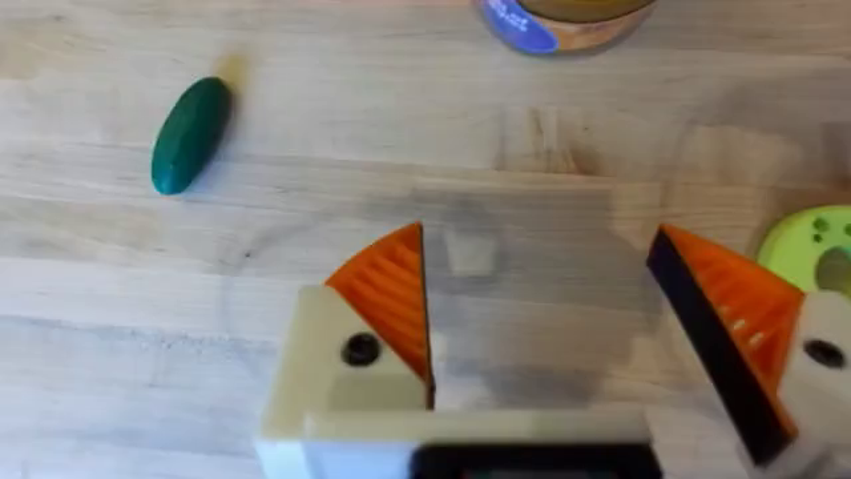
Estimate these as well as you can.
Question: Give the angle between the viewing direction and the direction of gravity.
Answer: about 9 deg

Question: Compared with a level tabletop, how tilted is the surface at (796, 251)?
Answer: about 12 deg

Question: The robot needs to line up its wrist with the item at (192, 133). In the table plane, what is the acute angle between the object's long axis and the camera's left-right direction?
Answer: about 67 deg

